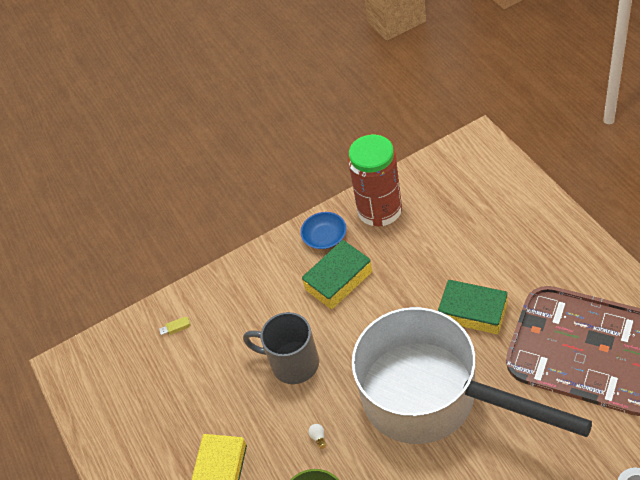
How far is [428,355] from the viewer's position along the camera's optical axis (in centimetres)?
139.7

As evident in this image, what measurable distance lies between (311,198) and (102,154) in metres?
0.652

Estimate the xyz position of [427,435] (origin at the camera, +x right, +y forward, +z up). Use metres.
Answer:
(0.149, 1.297, -0.271)

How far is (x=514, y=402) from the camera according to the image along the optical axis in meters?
1.220

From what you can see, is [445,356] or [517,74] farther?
[517,74]

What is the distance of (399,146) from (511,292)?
3.751 feet

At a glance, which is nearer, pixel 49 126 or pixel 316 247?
pixel 316 247

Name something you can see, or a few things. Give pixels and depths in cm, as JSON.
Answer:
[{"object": "sponge", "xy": [337, 274], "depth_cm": 147.2}, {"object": "plug", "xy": [175, 326], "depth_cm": 148.8}]

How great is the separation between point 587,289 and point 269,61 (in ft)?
5.315

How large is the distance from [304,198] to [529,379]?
1223 mm

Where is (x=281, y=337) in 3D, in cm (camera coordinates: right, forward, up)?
(-5.9, 142.6, -14.8)

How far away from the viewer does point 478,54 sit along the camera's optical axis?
2.708 meters

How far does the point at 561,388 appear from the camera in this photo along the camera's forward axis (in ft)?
4.352

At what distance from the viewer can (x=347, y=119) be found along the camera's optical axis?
2627 mm

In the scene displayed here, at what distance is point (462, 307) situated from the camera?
140.7 centimetres

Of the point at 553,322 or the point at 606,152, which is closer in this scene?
the point at 553,322

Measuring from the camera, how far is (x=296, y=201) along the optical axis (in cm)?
247.3

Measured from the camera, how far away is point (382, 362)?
4.598ft
